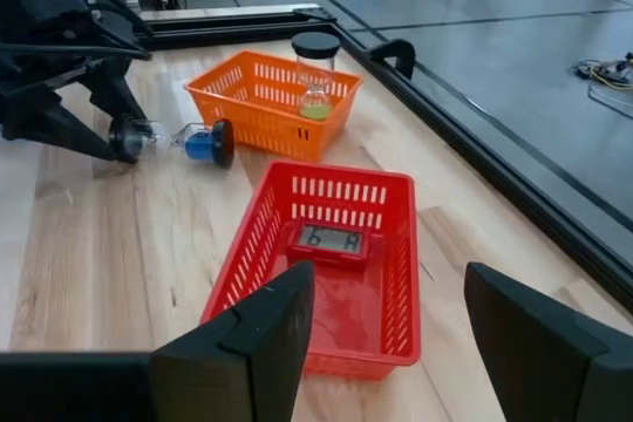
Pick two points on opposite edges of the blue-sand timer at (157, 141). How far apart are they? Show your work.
Real size ≈ 10.8 cm
Edges: (109, 140), (233, 143)
Size in pixels = √((233 - 109)² + (143 - 140)²) = 124 px
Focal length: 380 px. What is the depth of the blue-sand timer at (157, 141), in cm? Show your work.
Distance = focal length × real size / size in pixels = 380 × 10.8 / 124 = 33.1 cm
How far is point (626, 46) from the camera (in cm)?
342.4
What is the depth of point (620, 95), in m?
2.78
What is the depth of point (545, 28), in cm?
370.9
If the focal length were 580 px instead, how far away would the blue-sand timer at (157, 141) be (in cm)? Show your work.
Distance = focal length × real size / size in pixels = 580 × 10.8 / 124 = 50.5 cm
